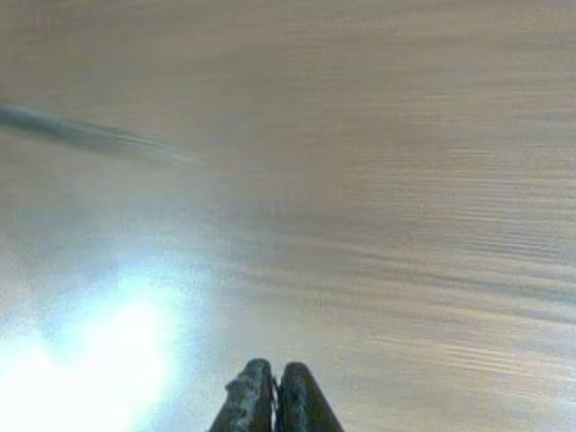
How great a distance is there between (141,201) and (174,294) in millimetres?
60

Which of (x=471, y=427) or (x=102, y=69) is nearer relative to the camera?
(x=471, y=427)

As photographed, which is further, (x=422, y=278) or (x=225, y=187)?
(x=225, y=187)

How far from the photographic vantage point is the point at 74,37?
0.333 metres

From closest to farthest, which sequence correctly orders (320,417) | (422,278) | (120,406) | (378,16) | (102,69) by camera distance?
(320,417) → (378,16) → (422,278) → (102,69) → (120,406)

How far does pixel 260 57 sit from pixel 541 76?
0.441 feet

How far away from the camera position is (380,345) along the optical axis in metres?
0.304

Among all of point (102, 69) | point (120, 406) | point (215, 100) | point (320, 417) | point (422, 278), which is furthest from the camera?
point (120, 406)

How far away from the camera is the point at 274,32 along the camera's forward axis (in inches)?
11.23

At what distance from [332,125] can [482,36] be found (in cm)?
8.1

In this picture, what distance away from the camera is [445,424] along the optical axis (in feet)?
0.987

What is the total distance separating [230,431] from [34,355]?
0.388 metres

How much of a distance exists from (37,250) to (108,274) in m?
0.059

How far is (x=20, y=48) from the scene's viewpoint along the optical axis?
0.351m

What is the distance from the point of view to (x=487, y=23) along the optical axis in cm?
24.7

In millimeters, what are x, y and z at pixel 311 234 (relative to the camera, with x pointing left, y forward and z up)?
(-12, 304, -9)

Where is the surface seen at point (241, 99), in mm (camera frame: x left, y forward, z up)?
(25, 301, 62)

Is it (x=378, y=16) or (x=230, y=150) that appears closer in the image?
(x=378, y=16)

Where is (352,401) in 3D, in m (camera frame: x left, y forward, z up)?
(-0.035, 0.319, -0.101)

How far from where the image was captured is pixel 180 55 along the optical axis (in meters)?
0.309

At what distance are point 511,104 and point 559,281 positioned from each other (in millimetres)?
84

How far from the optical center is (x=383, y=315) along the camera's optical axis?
0.981ft

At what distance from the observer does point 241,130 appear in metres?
0.305
